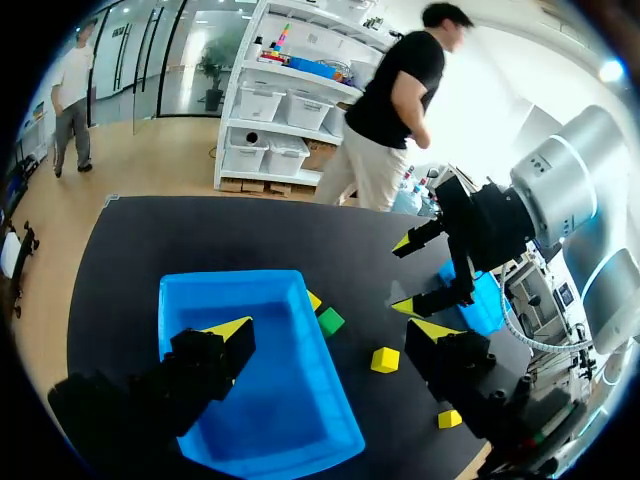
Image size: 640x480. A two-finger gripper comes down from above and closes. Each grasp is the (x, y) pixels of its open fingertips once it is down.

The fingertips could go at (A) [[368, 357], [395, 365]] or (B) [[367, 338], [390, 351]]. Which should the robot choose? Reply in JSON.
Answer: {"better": "A", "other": "finger_hits_object"}

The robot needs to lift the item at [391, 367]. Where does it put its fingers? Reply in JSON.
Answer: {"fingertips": [[365, 351], [399, 365]]}

